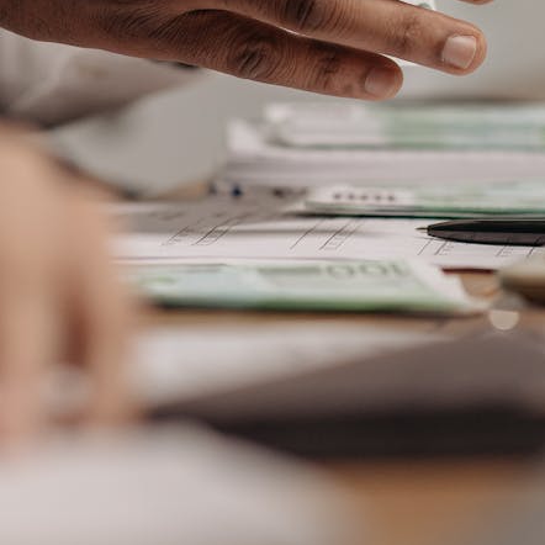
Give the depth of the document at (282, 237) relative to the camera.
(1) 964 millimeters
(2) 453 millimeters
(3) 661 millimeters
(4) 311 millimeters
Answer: 1
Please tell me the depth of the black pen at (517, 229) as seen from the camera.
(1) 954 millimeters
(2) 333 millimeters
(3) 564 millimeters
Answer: 1
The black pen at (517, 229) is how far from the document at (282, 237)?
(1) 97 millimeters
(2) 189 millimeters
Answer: 1
